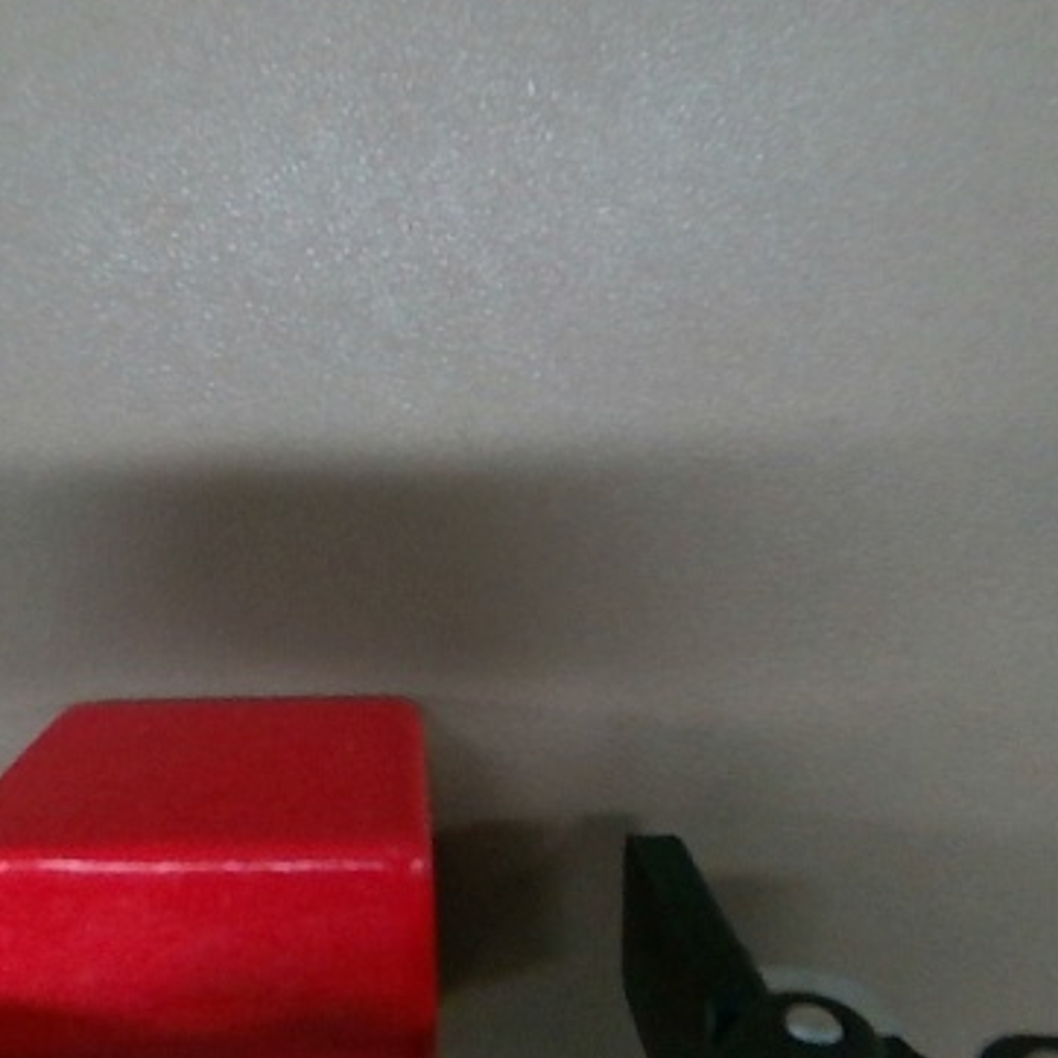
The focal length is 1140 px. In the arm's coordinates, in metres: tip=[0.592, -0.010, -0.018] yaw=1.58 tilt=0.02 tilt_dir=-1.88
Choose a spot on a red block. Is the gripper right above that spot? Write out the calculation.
Red block: at (194, 910)
Going straight down, the gripper lands at: (291, 864)
Gap right in the image ≈ -0.004 m
Gap up in the image ≈ 0.020 m, after correcting for the viewing angle (in raw pixels, the point is below the landing spot)
Image right, in the arm's axes = (cos(yaw), sin(yaw)) = (cos(1.58), sin(1.58)) = (-0.009, 1.000)
Image up, in the arm's axes = (-sin(yaw), cos(yaw)) = (-1.000, -0.009)
Move = gap right × image right + gap up × image up = -0.004 × (-0.009, 1.000) + 0.020 × (-1.000, -0.009) = (-0.020, -0.004) m
New position = tip + move = (0.592, -0.010) + (-0.020, -0.004) = (0.572, -0.014) m
Distance to move = √((-0.020)² + (-0.004)²) = 0.02040 m
Lined up (within 0.02 m)? 0.02040 ≥ 0.02, so no
